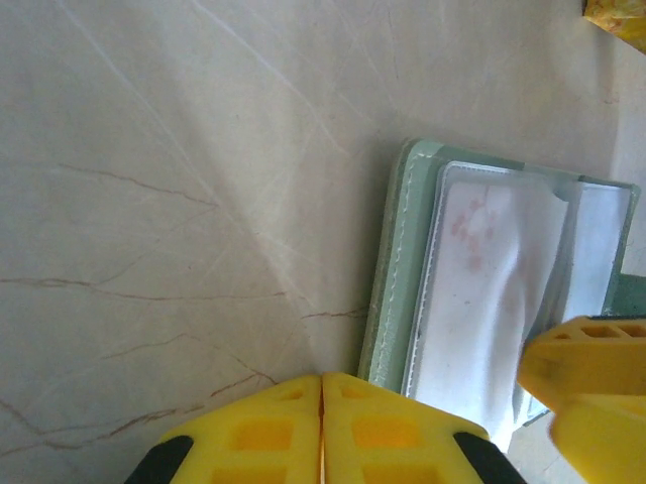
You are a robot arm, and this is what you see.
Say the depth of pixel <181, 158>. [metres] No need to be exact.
approx. 0.06 m
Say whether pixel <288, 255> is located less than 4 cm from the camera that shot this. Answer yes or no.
no
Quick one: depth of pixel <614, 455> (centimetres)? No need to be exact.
approx. 9 cm
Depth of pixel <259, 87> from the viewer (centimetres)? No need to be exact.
approx. 7 cm
